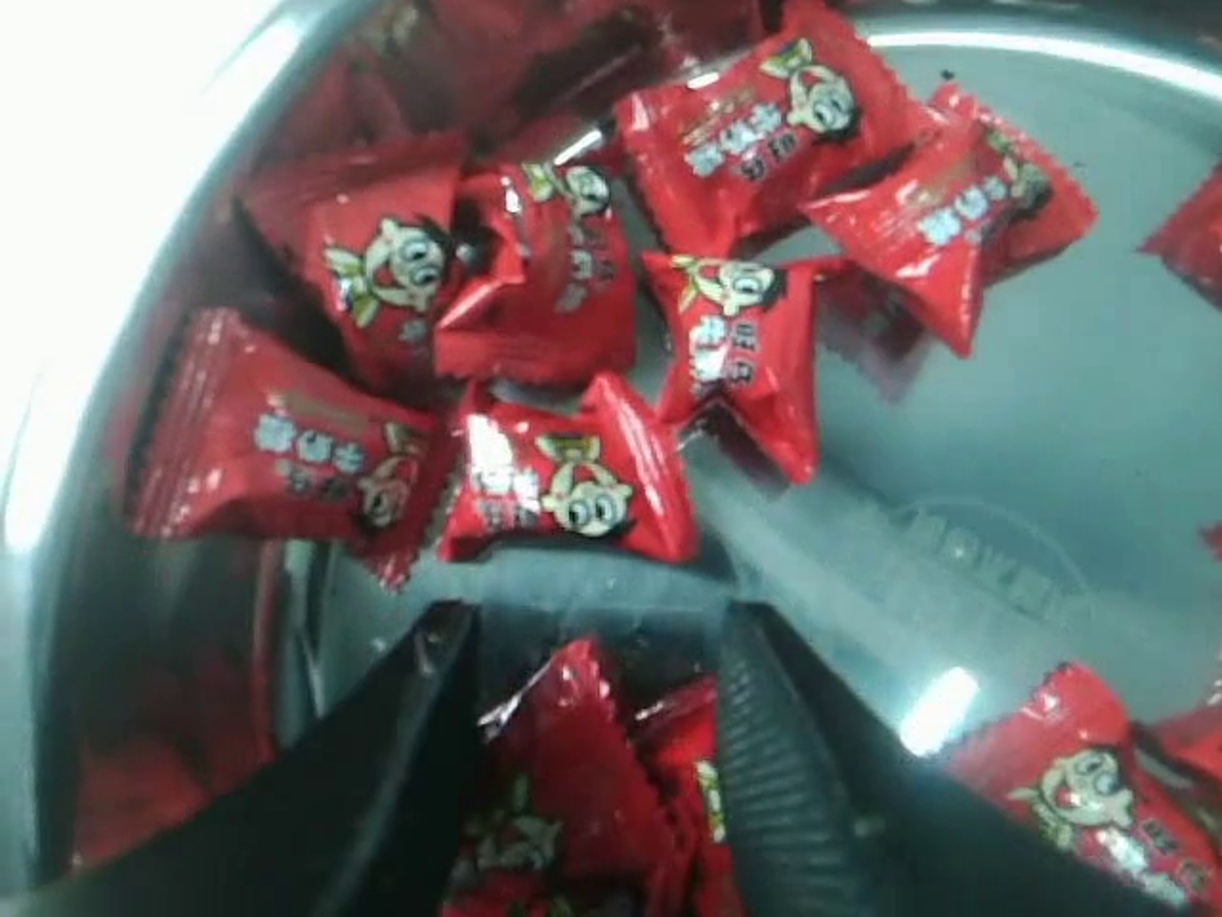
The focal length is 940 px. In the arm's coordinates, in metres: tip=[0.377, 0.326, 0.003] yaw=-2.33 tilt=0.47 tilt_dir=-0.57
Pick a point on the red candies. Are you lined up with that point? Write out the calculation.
Red candies: at (573, 765)
Where the gripper would land: (604, 670)
Gap right in the image ≈ -0.003 m
Gap up in the image ≈ -0.011 m
Image right, in the arm's axes = (cos(yaw), sin(yaw)) = (cos(-2.33), sin(-2.33)) = (-0.688, -0.725)
Image up, in the arm's axes = (-sin(yaw), cos(yaw)) = (0.725, -0.688)
Move = gap right × image right + gap up × image up = -0.003 × (-0.688, -0.725) + (-0.011) × (0.725, -0.688) = (-0.006, 0.010) m
Target = tip + move = (0.377, 0.326) + (-0.006, 0.010) = (0.371, 0.336) m
Length of the move = √((-0.006)² + 0.010²) = 0.012 m
Lined up (within 0.02 m)? 0.012 < 0.02, so yes
